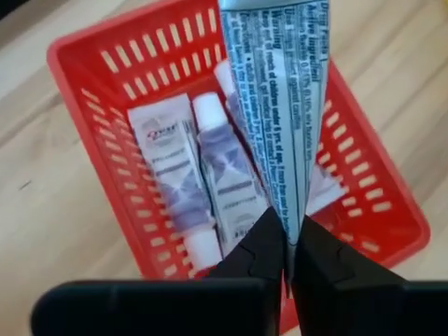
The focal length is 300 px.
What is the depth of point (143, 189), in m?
0.15
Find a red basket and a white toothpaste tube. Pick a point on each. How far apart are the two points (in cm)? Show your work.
Red basket: pixel (143, 57), depth: about 15.4 cm
White toothpaste tube: pixel (161, 120), depth: about 17.3 cm
Offset across the image: about 3.0 cm
Depth offset = 17.3 - 15.4 = 1.9 cm
Total distance = sqrt(offset across the image^2 + depth offset^2) = sqrt(3.0^2 + 1.9^2) = 3.6 cm
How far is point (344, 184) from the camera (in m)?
0.16
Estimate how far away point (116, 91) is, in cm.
16.3
